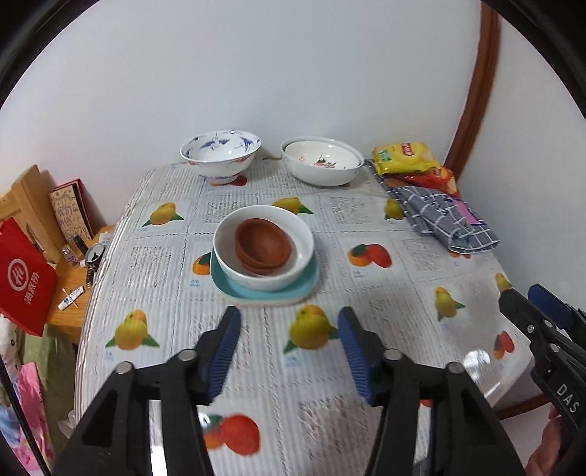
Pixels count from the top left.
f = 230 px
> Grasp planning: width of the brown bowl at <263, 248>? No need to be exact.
Roughly 7 cm
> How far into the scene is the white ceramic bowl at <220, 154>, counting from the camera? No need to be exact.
Roughly 50 cm
